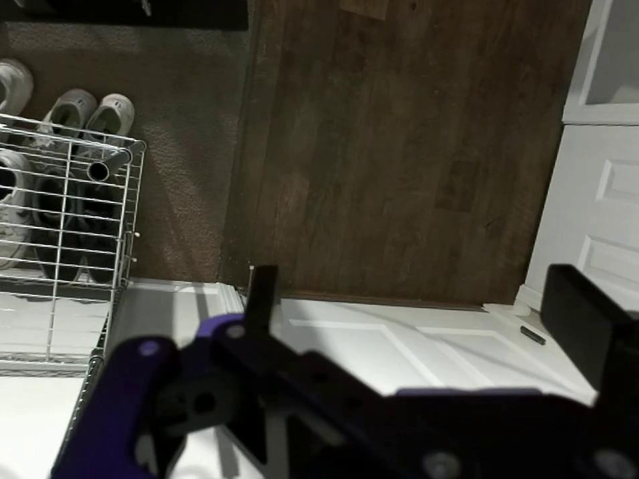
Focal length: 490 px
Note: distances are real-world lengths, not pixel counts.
Prompt: If I drew a straight line from the point at [405, 386] to the point at [337, 228], how long would it be?
Response: 0.68 metres

Prompt: How far is the point at [18, 319] from where the picture was taken?
Response: 1.09 metres

Prompt: Tell me the distance from the viewpoint to the point at [8, 247].
Response: 1.22 metres

